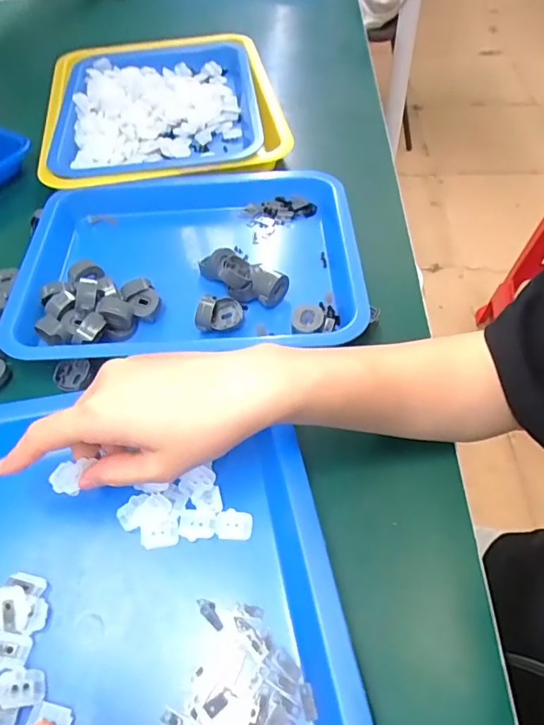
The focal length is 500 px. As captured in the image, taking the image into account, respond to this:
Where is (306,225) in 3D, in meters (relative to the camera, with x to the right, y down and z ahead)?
(0.033, -0.133, 0.486)

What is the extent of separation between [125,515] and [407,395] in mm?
183

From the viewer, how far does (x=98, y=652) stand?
0.864 ft

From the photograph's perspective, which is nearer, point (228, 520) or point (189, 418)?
point (189, 418)

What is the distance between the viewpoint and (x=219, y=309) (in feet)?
1.307

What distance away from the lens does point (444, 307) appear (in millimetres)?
1412

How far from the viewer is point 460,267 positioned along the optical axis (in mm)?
1510

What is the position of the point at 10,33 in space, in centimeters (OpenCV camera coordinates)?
(-46.5, -58.5, 89.1)

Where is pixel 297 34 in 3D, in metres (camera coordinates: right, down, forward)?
(0.040, -0.519, 0.793)

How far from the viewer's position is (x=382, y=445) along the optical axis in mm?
329

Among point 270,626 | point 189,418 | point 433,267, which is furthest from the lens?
point 433,267

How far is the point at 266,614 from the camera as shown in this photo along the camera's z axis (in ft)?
0.895

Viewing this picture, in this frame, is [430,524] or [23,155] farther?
[23,155]

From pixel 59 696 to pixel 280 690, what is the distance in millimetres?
111

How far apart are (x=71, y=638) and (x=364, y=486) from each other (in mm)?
188

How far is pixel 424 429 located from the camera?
312 millimetres

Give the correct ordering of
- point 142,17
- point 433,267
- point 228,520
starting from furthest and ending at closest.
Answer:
point 433,267 > point 142,17 > point 228,520

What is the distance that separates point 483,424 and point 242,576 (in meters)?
0.176

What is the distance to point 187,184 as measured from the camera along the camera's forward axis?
1.642ft

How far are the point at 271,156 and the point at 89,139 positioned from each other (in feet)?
0.716

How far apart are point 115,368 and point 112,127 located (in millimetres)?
445

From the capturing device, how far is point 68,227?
484 mm

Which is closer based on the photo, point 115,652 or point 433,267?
point 115,652
